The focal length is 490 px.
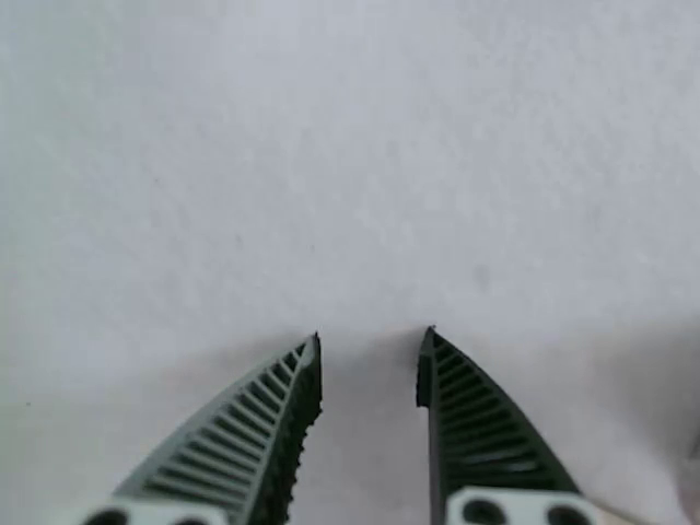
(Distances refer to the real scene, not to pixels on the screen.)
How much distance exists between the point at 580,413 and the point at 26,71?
0.526 ft

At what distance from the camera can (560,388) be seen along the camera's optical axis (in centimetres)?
12.6

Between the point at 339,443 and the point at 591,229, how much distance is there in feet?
0.273

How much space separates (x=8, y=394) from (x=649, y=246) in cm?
16.9

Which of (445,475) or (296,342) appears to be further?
(296,342)

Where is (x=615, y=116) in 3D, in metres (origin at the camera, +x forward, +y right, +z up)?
(0.115, 0.061, 0.034)

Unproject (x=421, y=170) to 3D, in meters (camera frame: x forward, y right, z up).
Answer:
(0.118, 0.017, 0.022)

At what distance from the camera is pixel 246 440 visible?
0.087 meters

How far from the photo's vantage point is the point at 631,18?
0.111 meters

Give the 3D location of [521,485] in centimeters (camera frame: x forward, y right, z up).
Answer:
(7.3, 2.5, -3.3)

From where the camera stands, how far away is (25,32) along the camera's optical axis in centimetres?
11.6

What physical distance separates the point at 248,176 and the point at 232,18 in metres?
0.036

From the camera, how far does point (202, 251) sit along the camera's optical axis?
0.405 ft

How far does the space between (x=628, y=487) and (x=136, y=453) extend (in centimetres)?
13.1

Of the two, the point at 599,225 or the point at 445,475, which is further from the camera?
the point at 599,225

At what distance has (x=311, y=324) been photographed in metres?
0.126

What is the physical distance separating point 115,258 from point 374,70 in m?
0.079

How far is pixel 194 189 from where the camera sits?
0.121 metres

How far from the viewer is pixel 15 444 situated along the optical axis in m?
0.136

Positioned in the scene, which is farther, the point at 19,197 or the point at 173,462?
the point at 19,197

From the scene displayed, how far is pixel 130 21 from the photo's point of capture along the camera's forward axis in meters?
0.115
